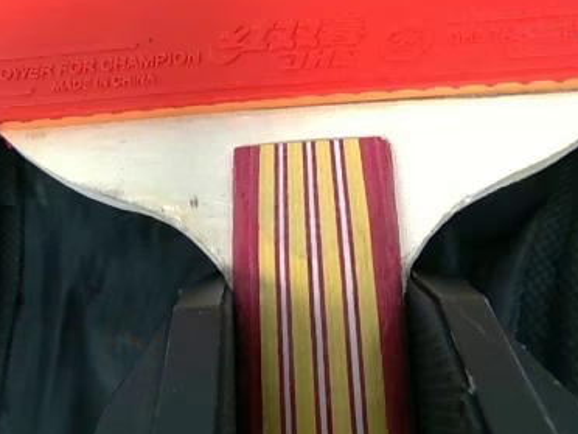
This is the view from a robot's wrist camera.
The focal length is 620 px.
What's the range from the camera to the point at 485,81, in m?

I'd say 0.104 m.

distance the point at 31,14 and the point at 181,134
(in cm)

About 3.8 cm, straight-line.

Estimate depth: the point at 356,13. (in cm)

It's about 10.7 cm away.

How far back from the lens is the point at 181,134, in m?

Roughly 0.105 m.

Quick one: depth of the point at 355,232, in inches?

Looks like 3.5 in.

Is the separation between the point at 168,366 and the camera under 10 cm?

Yes

